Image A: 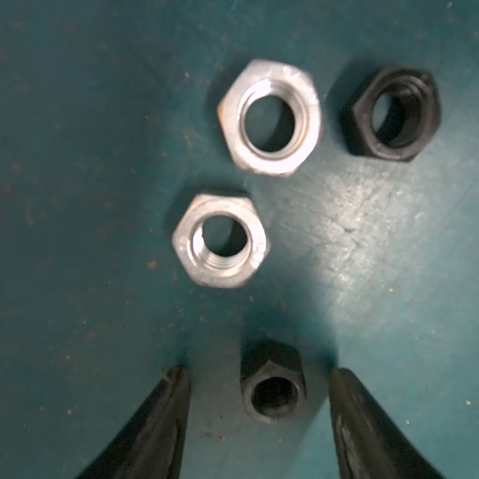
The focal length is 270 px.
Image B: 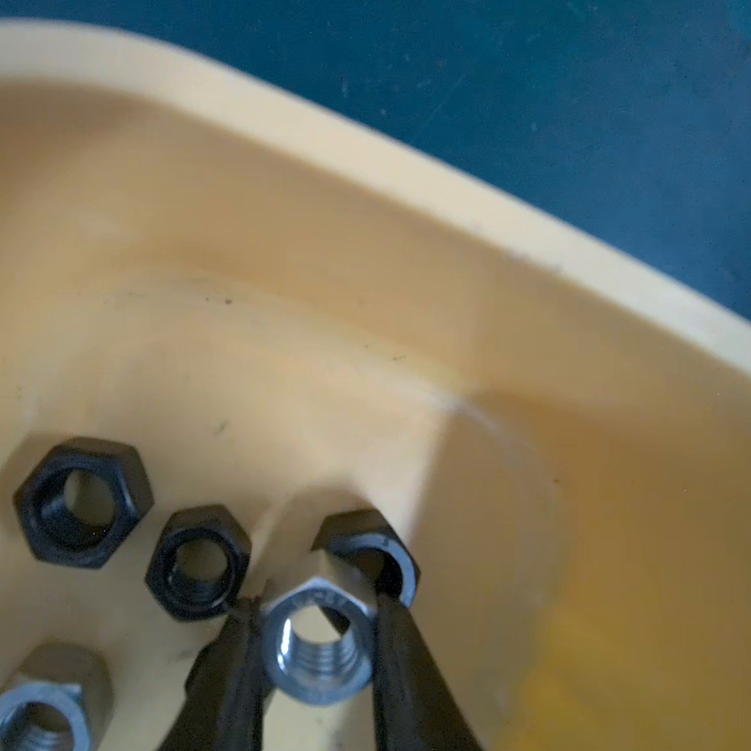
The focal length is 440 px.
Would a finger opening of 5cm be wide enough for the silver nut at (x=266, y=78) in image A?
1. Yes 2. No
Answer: 1
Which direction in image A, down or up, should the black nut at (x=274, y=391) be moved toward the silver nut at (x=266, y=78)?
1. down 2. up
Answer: 2
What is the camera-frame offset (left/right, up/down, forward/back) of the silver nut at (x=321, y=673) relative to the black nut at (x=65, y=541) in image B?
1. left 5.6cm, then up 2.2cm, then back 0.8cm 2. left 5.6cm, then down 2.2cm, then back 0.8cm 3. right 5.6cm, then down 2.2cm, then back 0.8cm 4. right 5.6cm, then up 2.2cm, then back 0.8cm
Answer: 3
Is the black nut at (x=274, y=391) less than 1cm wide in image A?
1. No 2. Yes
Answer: 1
